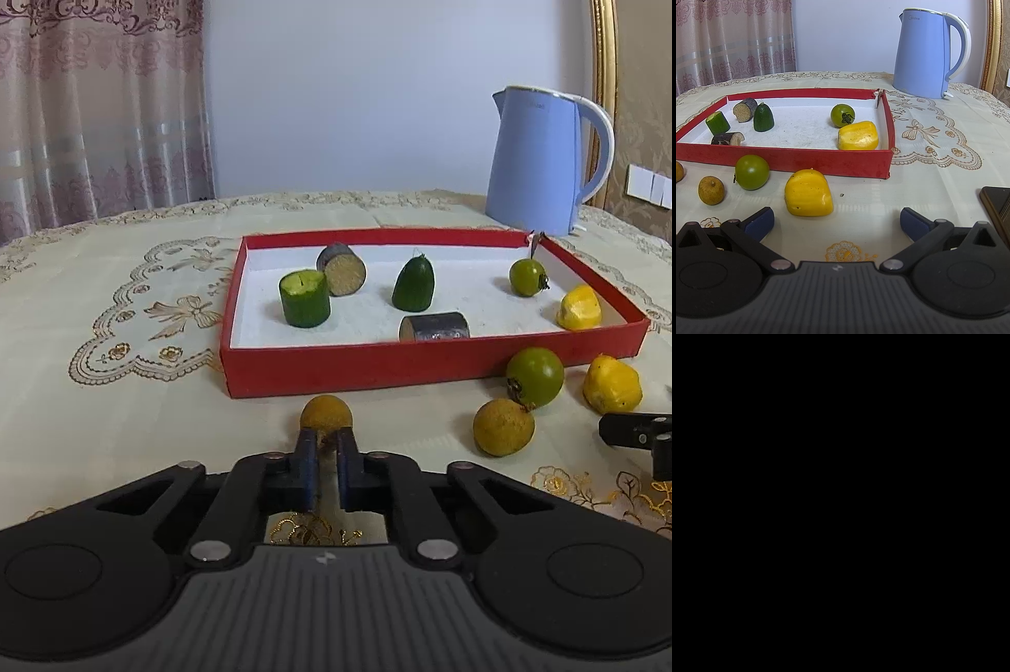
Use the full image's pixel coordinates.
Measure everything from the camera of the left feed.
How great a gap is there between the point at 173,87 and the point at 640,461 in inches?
55.76

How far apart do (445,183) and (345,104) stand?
16.25 inches

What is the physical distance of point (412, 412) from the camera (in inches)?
7.92

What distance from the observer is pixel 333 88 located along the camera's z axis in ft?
3.434

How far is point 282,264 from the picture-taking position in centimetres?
35.4

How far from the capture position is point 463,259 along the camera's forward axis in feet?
1.241

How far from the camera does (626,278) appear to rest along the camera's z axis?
1.270ft

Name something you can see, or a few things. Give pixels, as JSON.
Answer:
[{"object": "longan", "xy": [326, 411]}]

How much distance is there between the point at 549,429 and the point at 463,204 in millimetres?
523

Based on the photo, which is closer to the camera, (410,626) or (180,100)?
(410,626)

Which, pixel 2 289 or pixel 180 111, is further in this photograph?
pixel 180 111

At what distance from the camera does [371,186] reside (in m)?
1.210

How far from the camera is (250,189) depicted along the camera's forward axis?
1277 millimetres

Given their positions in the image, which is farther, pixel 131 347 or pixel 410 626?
pixel 131 347

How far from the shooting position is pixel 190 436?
18.3 centimetres

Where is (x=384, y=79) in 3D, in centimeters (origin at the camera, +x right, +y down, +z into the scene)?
(15.3, -79.5, 100.3)

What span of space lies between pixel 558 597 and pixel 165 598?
0.197 feet

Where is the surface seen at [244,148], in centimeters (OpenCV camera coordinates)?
(-30.9, -65.1, 120.2)
